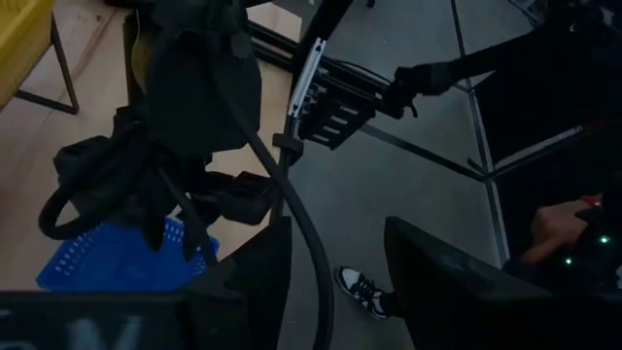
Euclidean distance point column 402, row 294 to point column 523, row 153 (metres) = 2.53
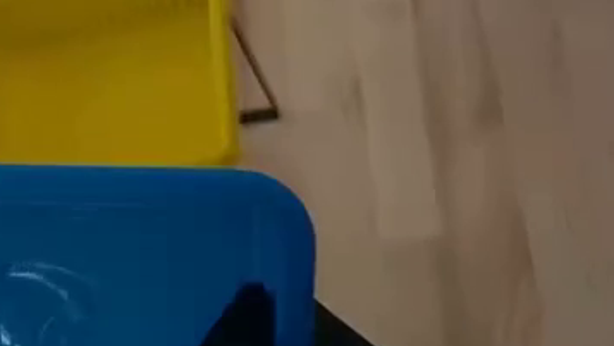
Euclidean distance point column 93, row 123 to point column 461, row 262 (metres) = 0.25
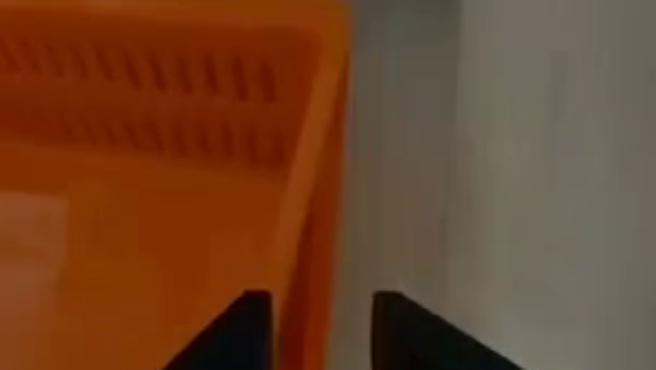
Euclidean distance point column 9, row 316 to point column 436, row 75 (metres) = 0.24
